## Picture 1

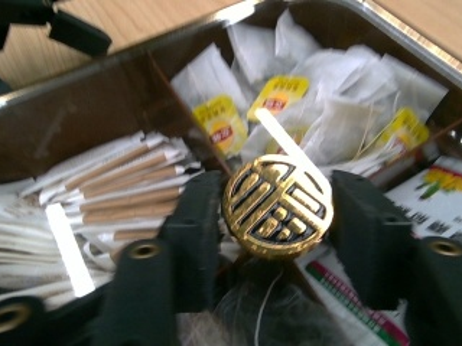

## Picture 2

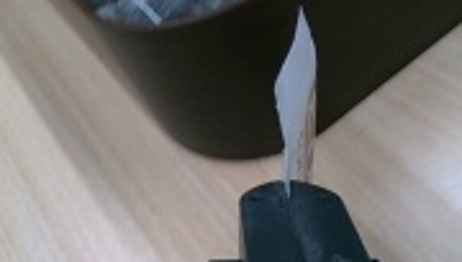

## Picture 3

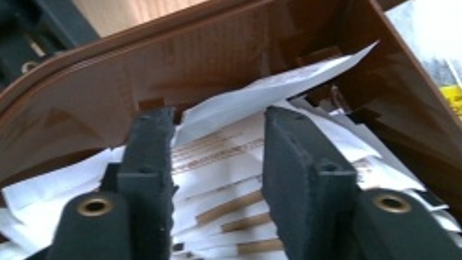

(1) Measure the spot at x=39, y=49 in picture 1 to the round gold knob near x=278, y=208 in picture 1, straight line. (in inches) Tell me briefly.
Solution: Estimated: 11 in.
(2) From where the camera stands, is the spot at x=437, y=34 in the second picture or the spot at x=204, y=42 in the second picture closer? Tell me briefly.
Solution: The spot at x=204, y=42 in the second picture is nearer.
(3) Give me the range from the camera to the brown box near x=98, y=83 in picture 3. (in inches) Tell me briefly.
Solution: I'd say 4 in.
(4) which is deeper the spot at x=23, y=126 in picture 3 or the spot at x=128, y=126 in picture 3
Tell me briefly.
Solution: The farther one is the spot at x=128, y=126 in picture 3.
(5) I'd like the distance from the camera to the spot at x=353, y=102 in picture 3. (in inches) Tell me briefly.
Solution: 6 in from the camera.
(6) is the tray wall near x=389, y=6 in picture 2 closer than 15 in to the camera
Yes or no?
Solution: Yes
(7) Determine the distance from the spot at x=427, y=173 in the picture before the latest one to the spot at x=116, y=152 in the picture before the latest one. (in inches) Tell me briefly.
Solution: approx 4 in
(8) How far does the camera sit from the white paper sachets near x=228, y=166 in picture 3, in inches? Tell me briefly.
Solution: Maybe 4 in.
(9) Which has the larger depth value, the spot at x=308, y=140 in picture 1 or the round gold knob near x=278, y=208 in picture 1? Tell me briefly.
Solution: It's the spot at x=308, y=140 in picture 1.
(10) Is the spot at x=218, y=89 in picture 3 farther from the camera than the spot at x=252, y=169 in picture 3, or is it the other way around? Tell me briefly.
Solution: The farther one is the spot at x=218, y=89 in picture 3.
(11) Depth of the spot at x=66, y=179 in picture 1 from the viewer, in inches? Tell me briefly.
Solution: 6 in.
